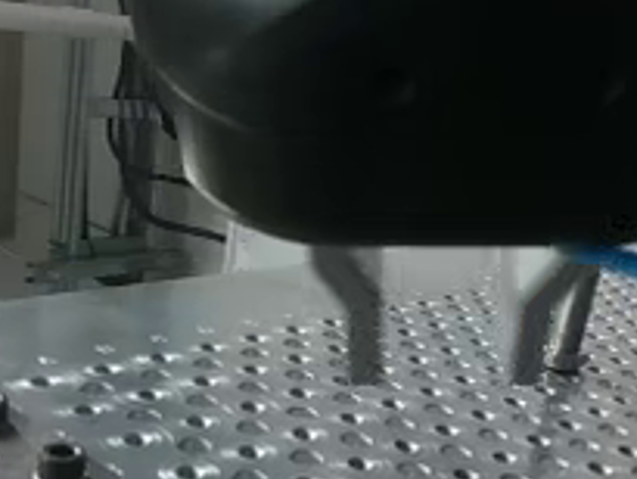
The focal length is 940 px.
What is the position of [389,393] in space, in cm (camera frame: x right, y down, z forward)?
(2.2, 4.7, 28.8)

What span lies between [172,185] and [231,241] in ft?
1.347

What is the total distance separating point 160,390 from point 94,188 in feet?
6.511

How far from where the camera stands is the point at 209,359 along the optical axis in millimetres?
293

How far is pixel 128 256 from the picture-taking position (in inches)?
84.12

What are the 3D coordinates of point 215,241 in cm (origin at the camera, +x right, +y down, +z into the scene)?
(-23.0, 0.5, 214.7)

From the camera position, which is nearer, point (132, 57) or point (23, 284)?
point (132, 57)

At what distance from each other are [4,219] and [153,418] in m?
2.536

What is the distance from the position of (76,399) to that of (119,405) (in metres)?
0.011

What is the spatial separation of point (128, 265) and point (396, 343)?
1.863 m

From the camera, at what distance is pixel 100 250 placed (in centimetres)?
209.5

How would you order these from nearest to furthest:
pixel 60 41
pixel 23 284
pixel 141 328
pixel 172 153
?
1. pixel 141 328
2. pixel 60 41
3. pixel 172 153
4. pixel 23 284

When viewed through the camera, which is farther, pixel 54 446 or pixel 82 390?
pixel 82 390

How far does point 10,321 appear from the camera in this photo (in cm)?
29.7

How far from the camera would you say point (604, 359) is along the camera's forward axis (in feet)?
1.174

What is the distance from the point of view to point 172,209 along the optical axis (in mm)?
2180

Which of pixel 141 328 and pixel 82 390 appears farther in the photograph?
pixel 141 328

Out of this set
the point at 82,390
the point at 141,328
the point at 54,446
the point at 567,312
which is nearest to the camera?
the point at 54,446

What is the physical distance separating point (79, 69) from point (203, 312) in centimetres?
175.5

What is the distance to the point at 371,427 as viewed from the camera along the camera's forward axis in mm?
262

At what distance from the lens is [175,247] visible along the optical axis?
220.6cm

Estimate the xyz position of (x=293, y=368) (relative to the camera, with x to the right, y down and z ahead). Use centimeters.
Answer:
(-0.8, 4.1, 29.7)

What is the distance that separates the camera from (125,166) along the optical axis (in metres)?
2.144
